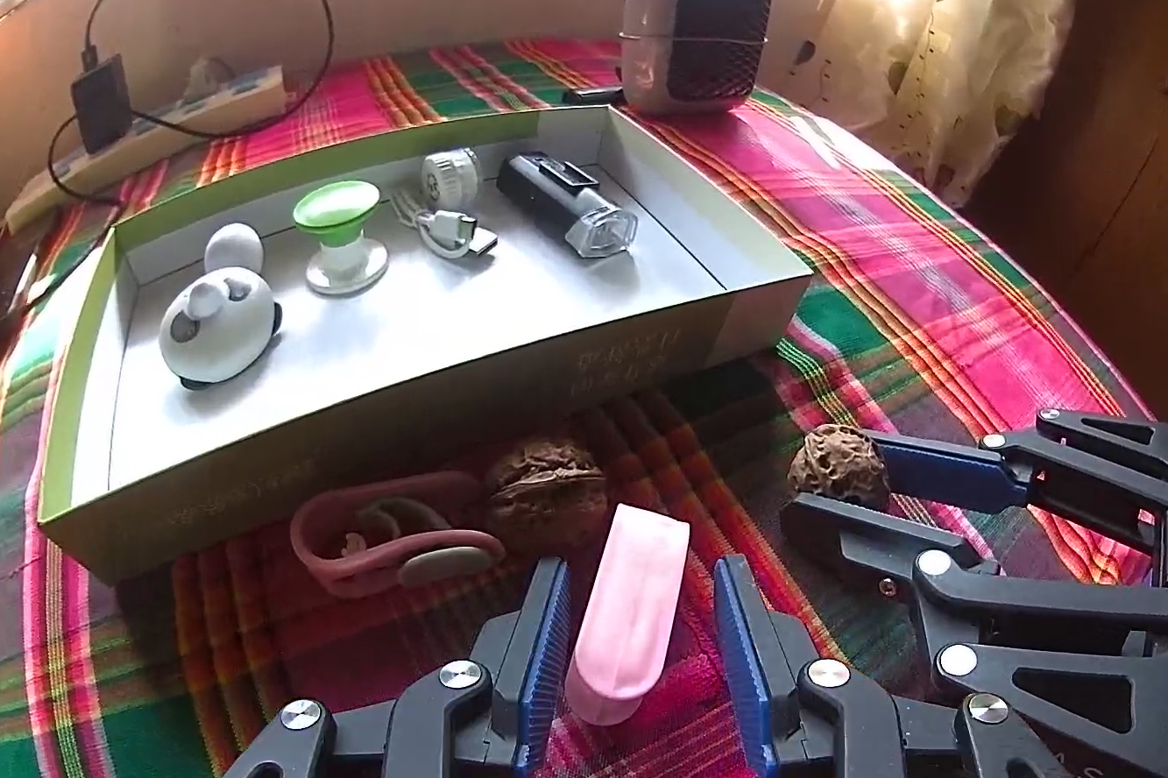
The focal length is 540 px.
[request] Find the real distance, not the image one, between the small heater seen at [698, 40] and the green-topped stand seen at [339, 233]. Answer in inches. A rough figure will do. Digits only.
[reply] 10
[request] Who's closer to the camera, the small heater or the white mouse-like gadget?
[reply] white mouse-like gadget
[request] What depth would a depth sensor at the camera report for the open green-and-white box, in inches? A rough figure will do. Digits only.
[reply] 5
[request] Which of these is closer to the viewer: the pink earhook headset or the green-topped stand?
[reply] pink earhook headset
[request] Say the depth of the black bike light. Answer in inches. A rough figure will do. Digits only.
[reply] 8
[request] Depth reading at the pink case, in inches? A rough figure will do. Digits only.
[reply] 4
